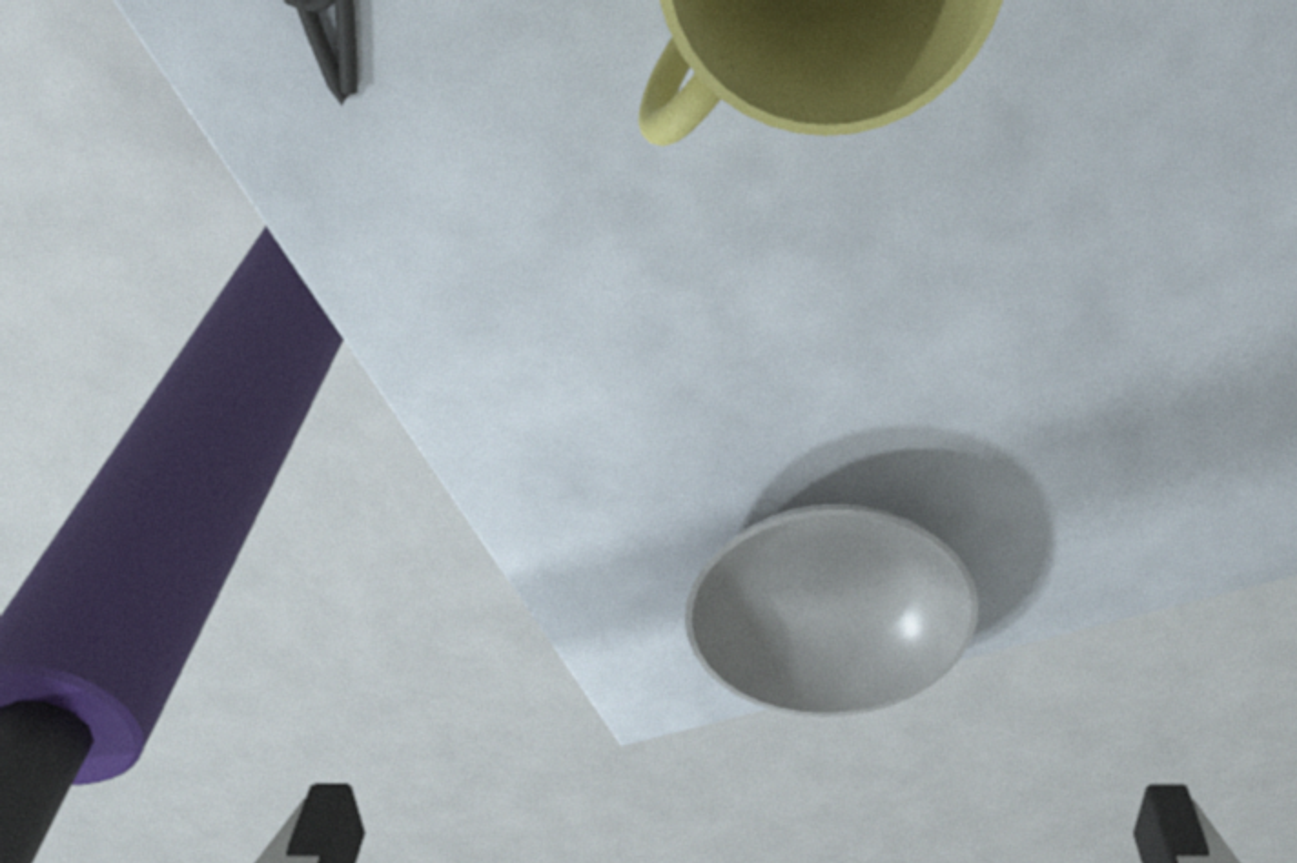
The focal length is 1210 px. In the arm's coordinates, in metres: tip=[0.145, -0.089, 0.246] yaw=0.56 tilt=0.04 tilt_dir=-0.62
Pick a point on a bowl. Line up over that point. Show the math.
Bowl: pixel (831, 610)
Spot straight below the gripper: (746, 111)
Error right in the picture ~ 0.039 m
Error up in the picture ~ -0.288 m
Picture right, in the arm's axes = (cos(yaw), sin(yaw)) = (cos(0.56), sin(0.56)) = (0.847, 0.531)
Picture up, in the arm's axes = (-sin(yaw), cos(yaw)) = (-0.531, 0.847)
Move = error right * picture right + error up * picture up = 0.039 * (0.847, 0.531) + (-0.288) * (-0.531, 0.847) = (0.186, -0.223) m
Target = tip + move = (0.145, -0.089) + (0.186, -0.223) = (0.331, -0.312) m
Distance to move = sqrt(0.186**2 + (-0.223)**2) = 0.290 m
Lined up to begin with (within 0.02 m)? 0.290 >= 0.02, so no
